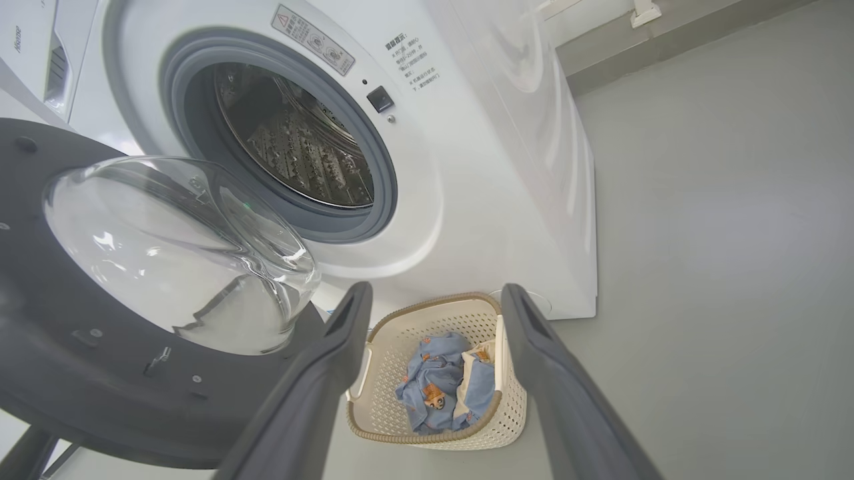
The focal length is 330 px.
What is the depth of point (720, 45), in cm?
75.5
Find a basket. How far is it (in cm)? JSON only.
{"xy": [464, 314], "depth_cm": 58.9}
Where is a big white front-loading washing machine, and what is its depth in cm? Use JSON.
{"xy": [381, 109], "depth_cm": 34.6}
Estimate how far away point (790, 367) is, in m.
0.365
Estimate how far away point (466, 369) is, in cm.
51.8
